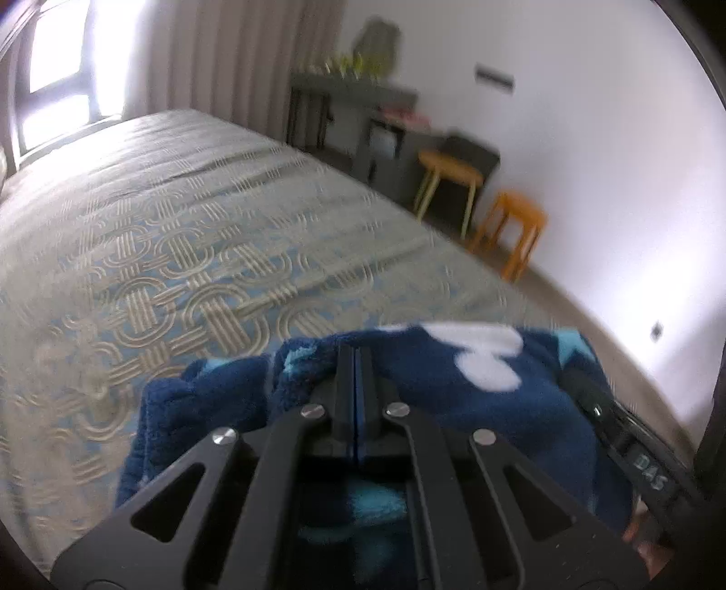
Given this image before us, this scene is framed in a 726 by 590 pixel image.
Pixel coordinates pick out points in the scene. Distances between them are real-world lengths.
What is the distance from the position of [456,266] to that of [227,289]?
25.7cm

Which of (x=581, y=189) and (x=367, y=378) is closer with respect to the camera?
(x=367, y=378)

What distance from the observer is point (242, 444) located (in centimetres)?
6.9

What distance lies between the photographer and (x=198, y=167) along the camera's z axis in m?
0.392

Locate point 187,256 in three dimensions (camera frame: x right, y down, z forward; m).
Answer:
(-0.162, -0.032, 0.241)

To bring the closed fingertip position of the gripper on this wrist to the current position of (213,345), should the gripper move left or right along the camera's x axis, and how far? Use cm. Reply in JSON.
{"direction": "left", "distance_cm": 10.0}

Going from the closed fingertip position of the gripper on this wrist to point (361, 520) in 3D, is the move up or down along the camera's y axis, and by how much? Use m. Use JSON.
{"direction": "down", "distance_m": 0.051}

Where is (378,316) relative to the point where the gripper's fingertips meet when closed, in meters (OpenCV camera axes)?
(0.023, -0.011, 0.110)

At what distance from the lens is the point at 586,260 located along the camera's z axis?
1182 millimetres

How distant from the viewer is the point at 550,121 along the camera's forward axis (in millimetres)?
1041

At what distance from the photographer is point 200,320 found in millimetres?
195

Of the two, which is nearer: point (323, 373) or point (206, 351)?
point (323, 373)

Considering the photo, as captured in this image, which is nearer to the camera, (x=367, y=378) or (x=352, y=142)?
(x=367, y=378)

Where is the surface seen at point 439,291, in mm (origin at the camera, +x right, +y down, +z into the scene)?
(91, 2, 285)

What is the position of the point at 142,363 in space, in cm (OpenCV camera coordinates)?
(-15.1, 5.3, 15.5)

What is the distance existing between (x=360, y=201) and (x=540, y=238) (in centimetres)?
149.8

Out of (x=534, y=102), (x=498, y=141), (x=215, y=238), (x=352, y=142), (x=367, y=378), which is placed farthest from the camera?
(x=352, y=142)

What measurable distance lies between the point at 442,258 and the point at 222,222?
26.5 centimetres

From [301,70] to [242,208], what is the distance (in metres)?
2.148

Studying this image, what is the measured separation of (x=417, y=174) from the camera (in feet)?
5.375

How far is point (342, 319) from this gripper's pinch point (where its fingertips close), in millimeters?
98

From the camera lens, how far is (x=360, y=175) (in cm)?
185.7

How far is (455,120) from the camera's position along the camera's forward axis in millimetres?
1480

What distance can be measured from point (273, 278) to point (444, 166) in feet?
4.701

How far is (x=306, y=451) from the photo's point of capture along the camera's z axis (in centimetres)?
6.8

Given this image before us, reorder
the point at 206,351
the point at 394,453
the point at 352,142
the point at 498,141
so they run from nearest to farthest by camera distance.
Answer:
the point at 394,453
the point at 206,351
the point at 498,141
the point at 352,142
